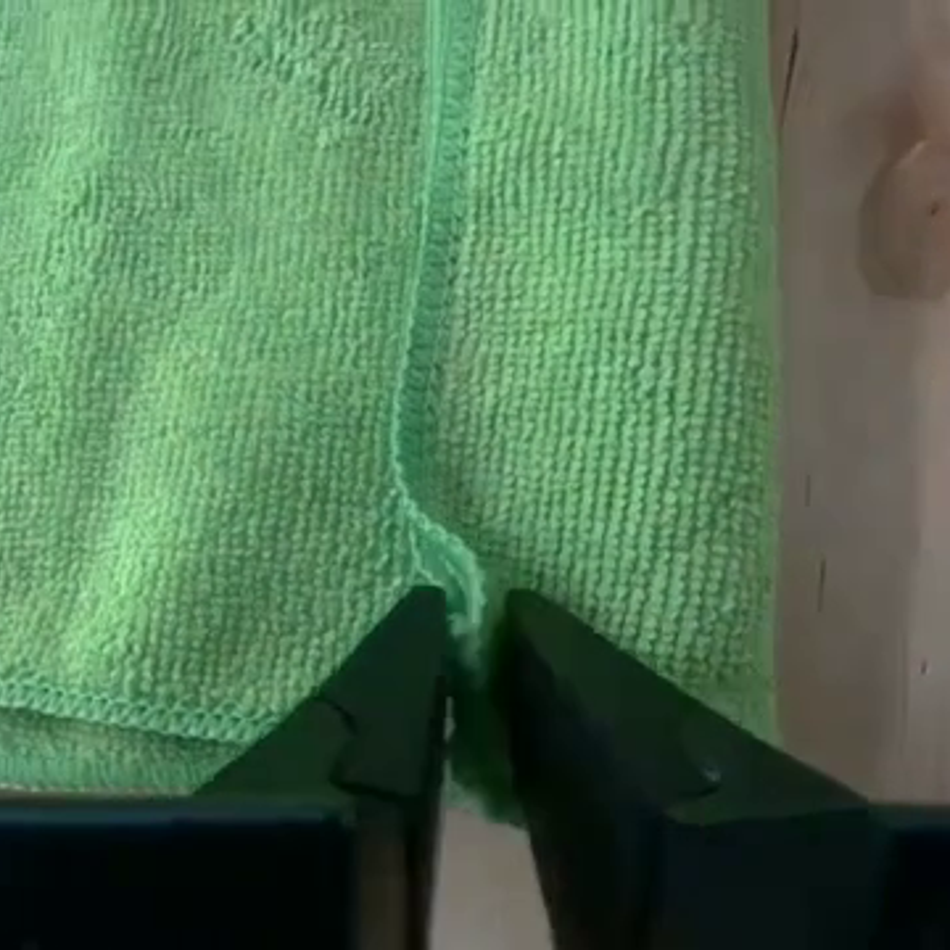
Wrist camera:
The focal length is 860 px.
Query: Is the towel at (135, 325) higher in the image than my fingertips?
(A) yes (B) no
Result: (A)
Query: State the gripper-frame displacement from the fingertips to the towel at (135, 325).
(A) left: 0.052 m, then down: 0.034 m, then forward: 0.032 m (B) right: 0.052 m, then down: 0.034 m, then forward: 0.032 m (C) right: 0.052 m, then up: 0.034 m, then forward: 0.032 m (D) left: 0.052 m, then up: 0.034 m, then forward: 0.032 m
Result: (D)
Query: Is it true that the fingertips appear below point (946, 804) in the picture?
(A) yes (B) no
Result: (B)
